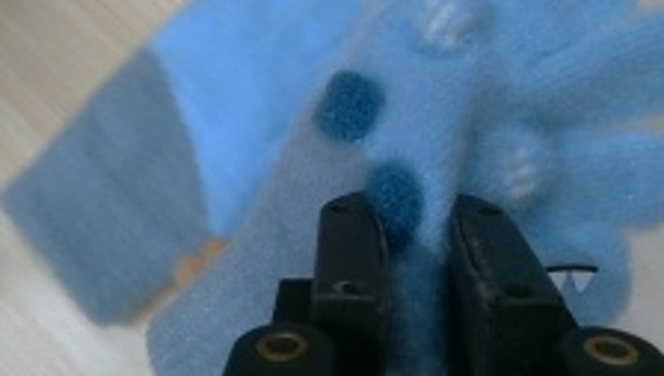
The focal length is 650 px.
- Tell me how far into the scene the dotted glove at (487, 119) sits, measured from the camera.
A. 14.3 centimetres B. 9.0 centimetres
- B
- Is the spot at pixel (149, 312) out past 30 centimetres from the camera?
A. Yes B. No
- B
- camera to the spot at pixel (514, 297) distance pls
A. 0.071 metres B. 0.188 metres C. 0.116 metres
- A
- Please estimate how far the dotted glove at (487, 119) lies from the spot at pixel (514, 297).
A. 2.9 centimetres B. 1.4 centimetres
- A
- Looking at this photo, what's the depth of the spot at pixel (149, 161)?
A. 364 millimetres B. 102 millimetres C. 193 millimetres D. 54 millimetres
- C
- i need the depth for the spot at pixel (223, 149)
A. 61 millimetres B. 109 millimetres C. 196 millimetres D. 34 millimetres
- C
